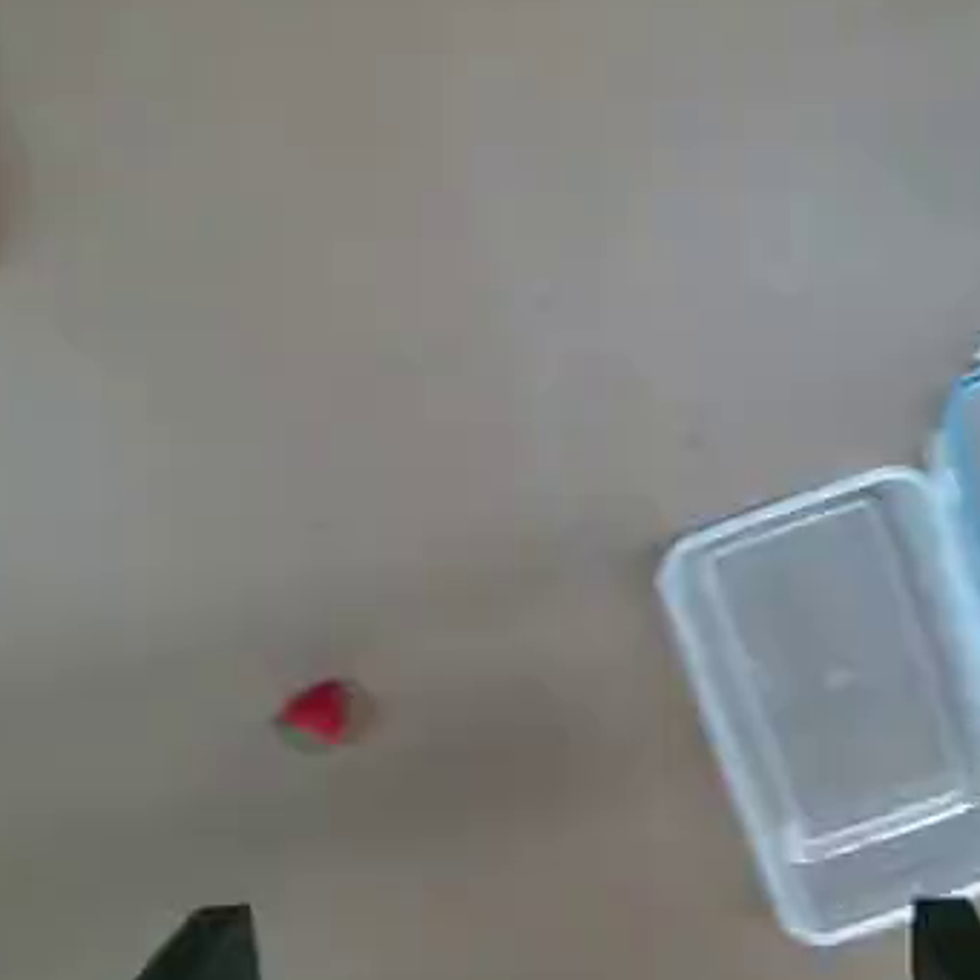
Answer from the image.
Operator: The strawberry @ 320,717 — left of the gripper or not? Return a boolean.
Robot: true
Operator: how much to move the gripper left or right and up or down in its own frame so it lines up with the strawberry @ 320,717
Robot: left 6.3 in, down 3.5 in
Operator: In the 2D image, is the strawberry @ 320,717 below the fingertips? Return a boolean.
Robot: false
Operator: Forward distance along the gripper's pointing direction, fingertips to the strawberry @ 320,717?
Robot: approx. 15.4 in
